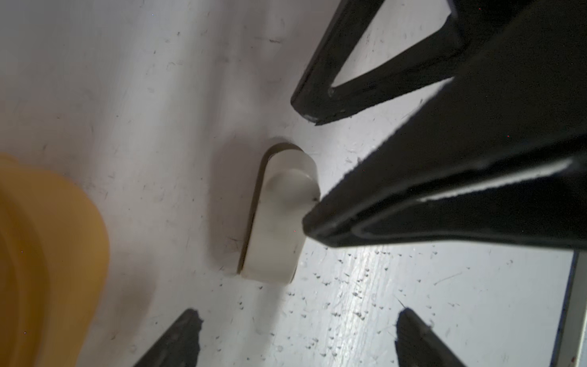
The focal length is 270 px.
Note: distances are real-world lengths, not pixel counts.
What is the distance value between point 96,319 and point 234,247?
75 millimetres

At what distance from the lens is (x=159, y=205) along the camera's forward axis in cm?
14.4

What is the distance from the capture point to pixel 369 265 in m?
0.160

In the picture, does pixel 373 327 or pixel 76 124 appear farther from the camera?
pixel 373 327

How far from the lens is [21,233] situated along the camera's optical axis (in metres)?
0.077

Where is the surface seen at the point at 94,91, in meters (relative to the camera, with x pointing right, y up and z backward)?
(-0.103, 0.045, -0.139)

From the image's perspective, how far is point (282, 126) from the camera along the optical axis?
0.152 metres

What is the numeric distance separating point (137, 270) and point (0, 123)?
9.4cm

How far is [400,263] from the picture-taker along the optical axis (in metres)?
0.163

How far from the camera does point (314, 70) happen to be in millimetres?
90

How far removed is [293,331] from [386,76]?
133mm

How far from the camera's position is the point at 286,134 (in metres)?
0.152

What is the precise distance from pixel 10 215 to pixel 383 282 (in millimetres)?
164

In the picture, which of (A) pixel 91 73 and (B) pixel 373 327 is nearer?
(A) pixel 91 73

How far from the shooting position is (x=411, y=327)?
8.5 centimetres

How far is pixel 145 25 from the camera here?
0.462 ft

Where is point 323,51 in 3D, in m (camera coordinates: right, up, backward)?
(0.010, 0.041, -0.086)

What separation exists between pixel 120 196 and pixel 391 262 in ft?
0.506

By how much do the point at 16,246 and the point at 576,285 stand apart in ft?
0.964

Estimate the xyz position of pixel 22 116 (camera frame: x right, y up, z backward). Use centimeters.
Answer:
(-13.5, 3.2, -13.4)
